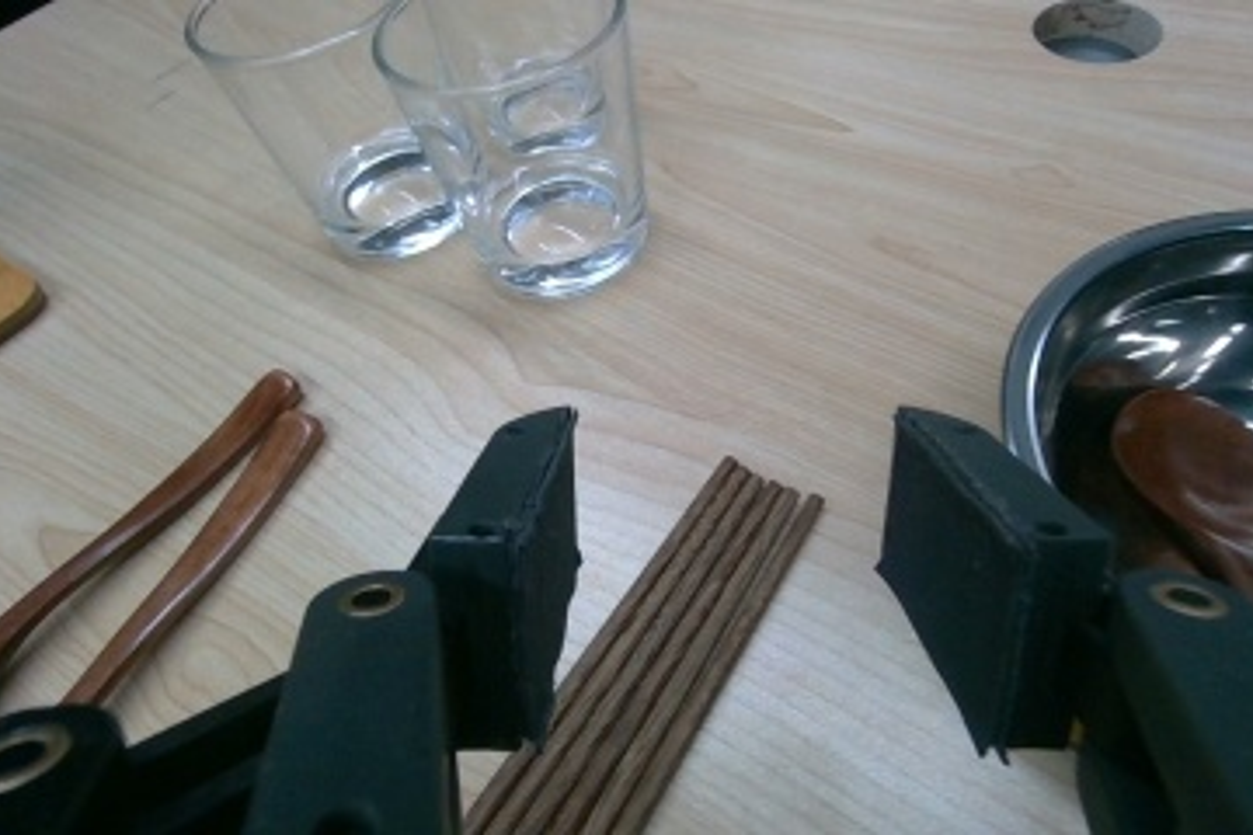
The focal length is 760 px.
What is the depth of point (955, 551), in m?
0.083
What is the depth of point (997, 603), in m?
0.074
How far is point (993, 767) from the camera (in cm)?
16.7
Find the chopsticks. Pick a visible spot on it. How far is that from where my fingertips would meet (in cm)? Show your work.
Where the fingertips would meet: at (729, 461), depth ~ 11.2 cm
Chopsticks: at (666, 669), depth ~ 18.4 cm
Forward = object depth - fingertip depth = 18.4 - 11.2 = 7.2 cm
Right of the fingertips ~ -0.9 cm
Down from the fingertips ~ 5.5 cm
Total distance = sqrt(forward**2 + right**2 + down**2) = sqrt(7.2**2 + (-0.9)**2 + 5.5**2) = 9.1 cm
